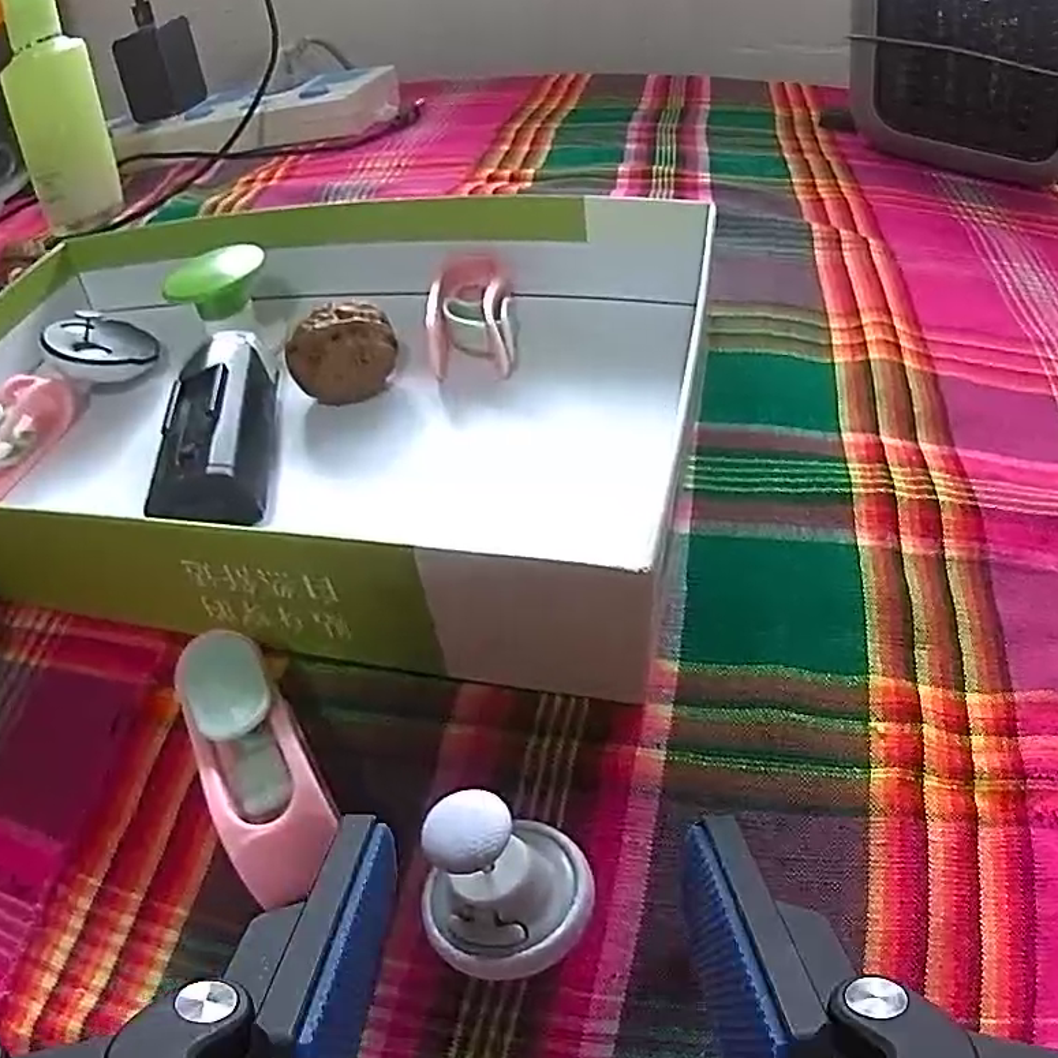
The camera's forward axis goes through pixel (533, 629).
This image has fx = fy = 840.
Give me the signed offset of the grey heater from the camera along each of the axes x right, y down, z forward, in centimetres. (19.9, -26.6, 26.8)
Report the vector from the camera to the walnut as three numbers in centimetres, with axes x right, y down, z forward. (-4.8, -7.2, 20.4)
